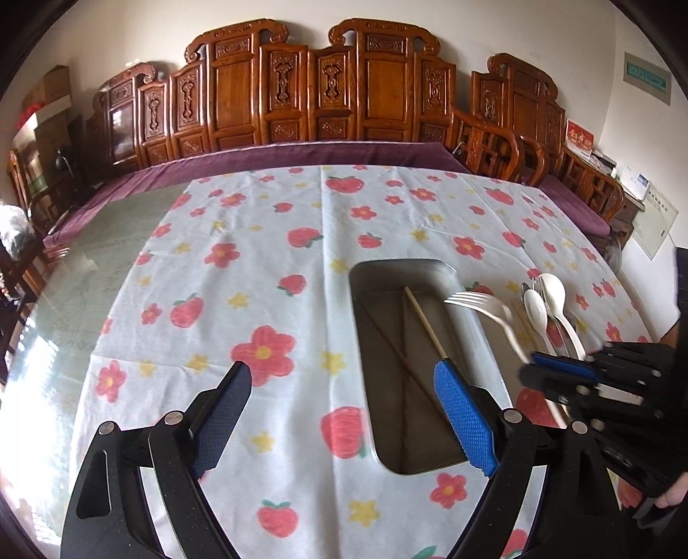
the spot at [500, 136] further from lens than the spot at [448, 106]
Yes or no? No
the spot at [311, 380] further from lens than the spot at [345, 304]
Yes or no? No
the spot at [320, 515] further from lens than the spot at [378, 375]
Yes or no? No
the depth at the spot at [467, 289]? Measure in millimeters. Answer in a sentence. From the lens, the spot at [467, 289] is about 331 mm away.
Can you estimate how far the spot at [467, 289] is from the spot at [320, 515]? Measure in millimeters. Answer in a sentence. The real-world distance between the spot at [320, 515] and the spot at [467, 289] is approximately 316 mm.
Determine the distance from the spot at [378, 375] to the spot at [448, 106]. Measure in millimeters. Answer in a sentence. As the crow flies, the spot at [378, 375] to the spot at [448, 106] is 1315 mm.
